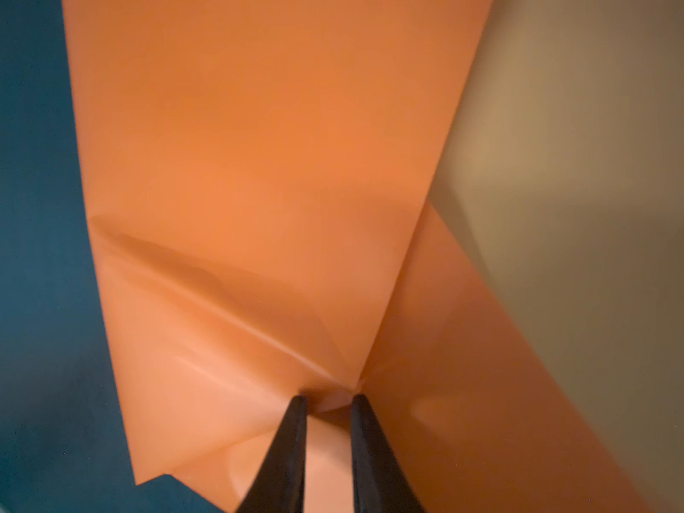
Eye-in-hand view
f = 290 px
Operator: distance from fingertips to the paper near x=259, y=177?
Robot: approximately 74 millimetres
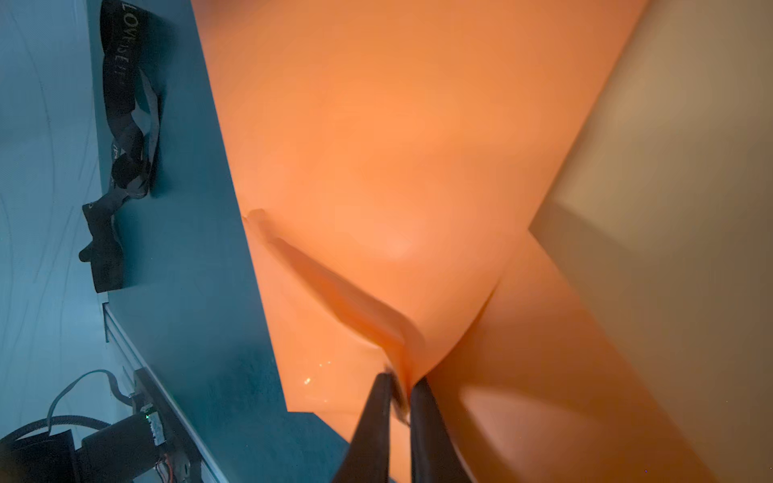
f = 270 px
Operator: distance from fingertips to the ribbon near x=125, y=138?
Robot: approximately 394 millimetres
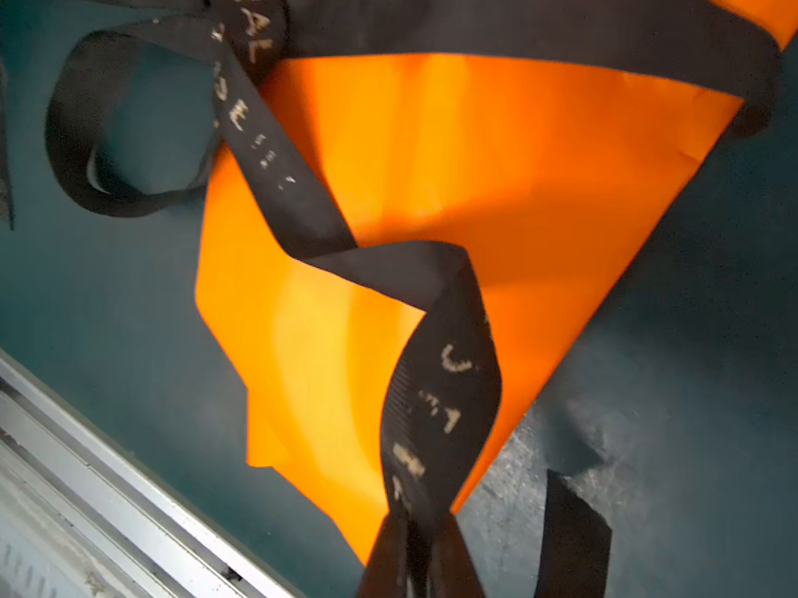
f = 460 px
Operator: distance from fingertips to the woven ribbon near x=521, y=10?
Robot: approximately 135 millimetres
